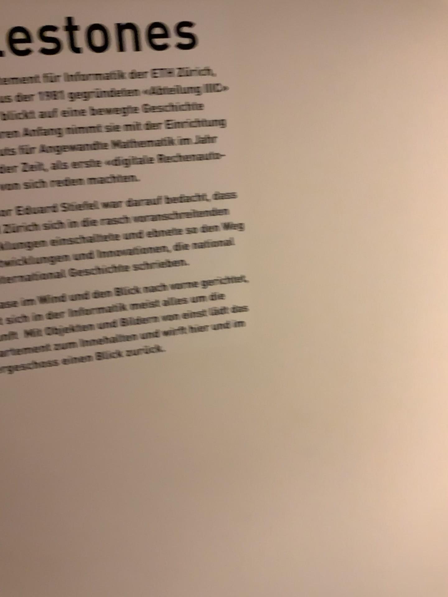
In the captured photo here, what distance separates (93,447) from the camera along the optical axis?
3.49 ft

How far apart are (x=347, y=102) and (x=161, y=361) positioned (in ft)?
2.23

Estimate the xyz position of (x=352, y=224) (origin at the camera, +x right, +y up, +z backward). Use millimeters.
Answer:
(285, 150, -1102)

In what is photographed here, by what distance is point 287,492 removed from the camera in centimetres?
115

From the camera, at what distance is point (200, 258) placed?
1.05m

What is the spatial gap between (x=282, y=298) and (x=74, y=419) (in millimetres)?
511

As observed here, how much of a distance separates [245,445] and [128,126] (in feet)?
2.38

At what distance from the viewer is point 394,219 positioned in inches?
44.1

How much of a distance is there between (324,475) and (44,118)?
978 millimetres

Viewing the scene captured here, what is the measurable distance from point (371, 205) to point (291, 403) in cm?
48

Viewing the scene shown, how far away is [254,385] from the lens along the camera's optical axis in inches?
43.5

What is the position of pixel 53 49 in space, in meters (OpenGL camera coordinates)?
(-0.32, 0.46, -0.95)

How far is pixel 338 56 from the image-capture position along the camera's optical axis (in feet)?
3.44

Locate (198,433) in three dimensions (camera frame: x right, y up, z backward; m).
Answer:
(-0.05, -0.31, -1.10)

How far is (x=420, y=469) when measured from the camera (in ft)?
3.95

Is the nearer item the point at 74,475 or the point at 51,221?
the point at 51,221

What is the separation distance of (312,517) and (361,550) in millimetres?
158

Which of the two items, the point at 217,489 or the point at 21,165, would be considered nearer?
the point at 21,165

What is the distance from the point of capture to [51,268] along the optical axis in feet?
3.30

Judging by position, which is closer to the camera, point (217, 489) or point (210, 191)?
point (210, 191)

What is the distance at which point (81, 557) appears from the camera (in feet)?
3.58
